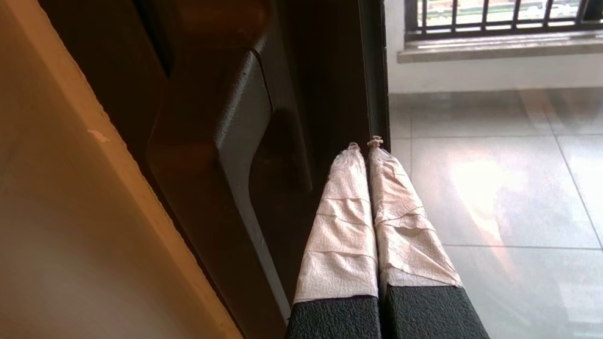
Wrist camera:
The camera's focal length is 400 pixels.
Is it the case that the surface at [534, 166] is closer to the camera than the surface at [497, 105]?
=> yes
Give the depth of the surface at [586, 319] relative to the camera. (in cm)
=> The depth is 98 centimeters.
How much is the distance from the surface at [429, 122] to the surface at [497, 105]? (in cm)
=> The distance is about 28 centimeters.
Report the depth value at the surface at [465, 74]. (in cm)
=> It's 146 centimeters away.
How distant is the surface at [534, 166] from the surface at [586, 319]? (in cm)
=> I get 57 centimeters.
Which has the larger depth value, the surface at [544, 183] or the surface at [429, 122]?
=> The surface at [429, 122] is further away.
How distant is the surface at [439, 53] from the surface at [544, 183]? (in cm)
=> Straight line: 60 centimeters.
